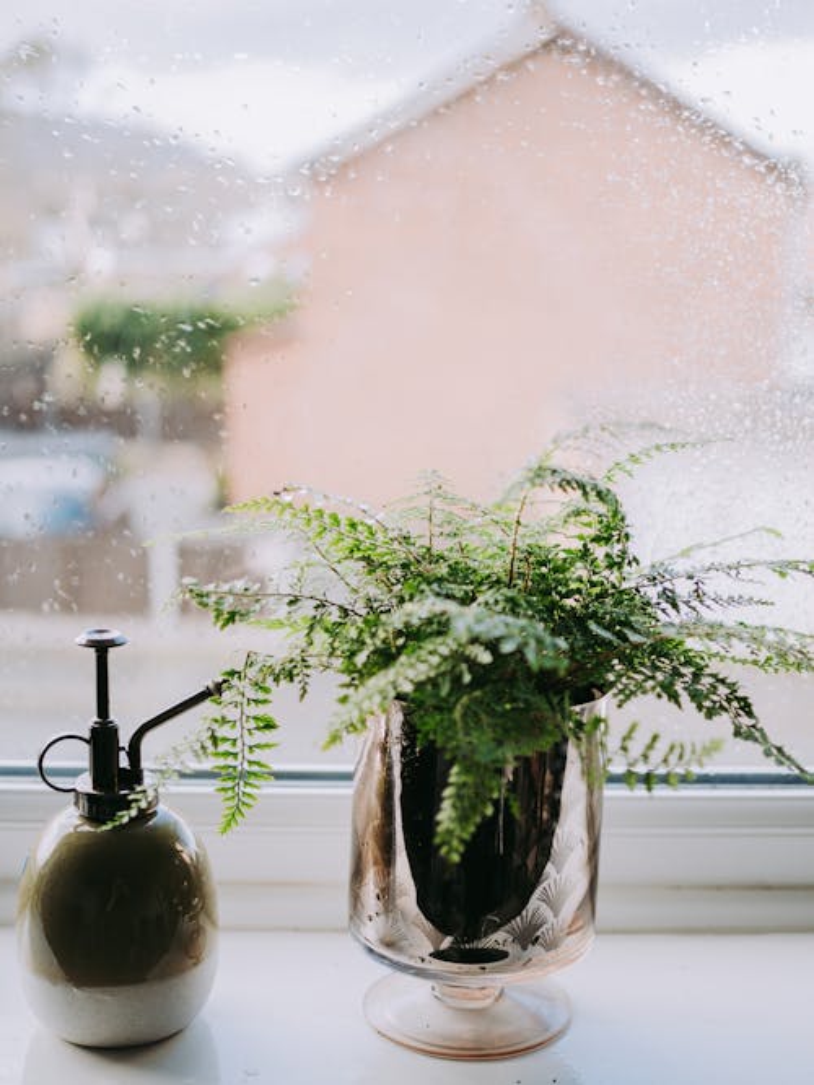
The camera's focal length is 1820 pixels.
pixel <549, 775> observed depth: 82 centimetres
the black pump nozzle at <105, 739> observed depth: 84 centimetres
pixel <507, 664> observed depth: 77 centimetres
the footed glass vase at <474, 897> observed depth: 82 centimetres
the green ceramic bottle at <116, 897> observed depth: 83 centimetres
pixel <105, 142> observed depth: 101 centimetres
pixel <371, 139> distance from lens: 101 centimetres
true distance the green ceramic bottle at <116, 897> to the black pump nozzle at <105, 739>: 7 centimetres
